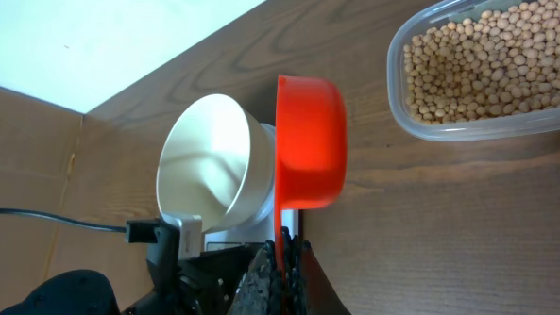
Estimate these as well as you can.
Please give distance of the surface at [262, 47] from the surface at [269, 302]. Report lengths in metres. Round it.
0.48
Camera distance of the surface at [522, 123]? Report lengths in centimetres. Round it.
20
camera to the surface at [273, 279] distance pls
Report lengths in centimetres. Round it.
8
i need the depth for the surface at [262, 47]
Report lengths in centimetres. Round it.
49
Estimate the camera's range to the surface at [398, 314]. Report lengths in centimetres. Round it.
28
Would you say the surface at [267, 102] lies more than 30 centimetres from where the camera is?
Yes
